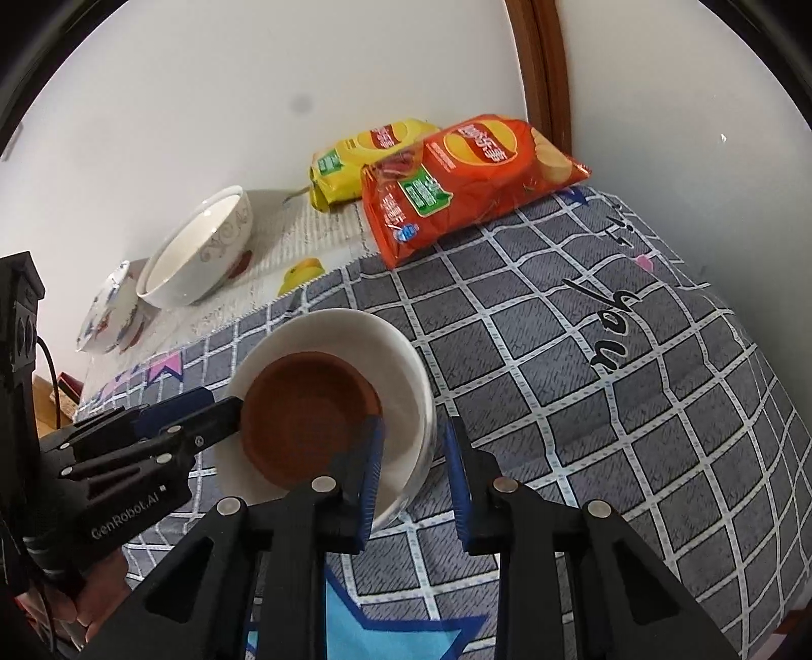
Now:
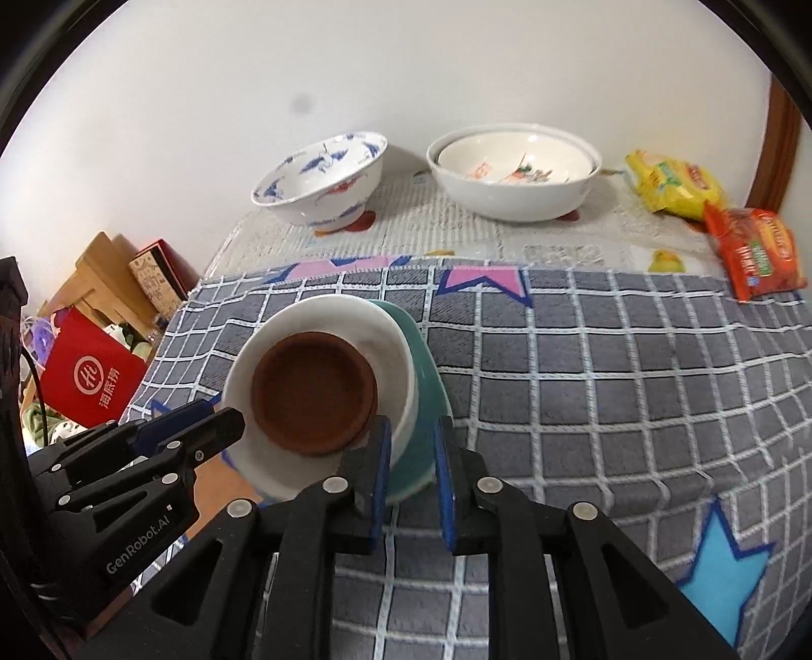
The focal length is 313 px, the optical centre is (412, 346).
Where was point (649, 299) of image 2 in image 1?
[261, 332]
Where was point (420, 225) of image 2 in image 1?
[156, 328]
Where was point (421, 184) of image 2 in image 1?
hidden
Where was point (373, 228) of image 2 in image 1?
[139, 340]
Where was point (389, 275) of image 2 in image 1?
[129, 383]
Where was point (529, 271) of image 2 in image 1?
[185, 349]
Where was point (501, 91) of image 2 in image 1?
[192, 176]
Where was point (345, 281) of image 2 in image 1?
[115, 393]
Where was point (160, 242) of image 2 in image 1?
[62, 375]
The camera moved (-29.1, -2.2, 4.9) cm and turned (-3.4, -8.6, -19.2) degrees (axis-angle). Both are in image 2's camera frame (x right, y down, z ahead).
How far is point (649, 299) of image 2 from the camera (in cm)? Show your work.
Same point in image 1: (261, 332)
Lens distortion: too large to triangulate
Depth by eye: about 21.7 cm
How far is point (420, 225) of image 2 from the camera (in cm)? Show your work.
Same point in image 1: (156, 328)
Lens distortion: too large to triangulate
Depth by eye: about 33.1 cm
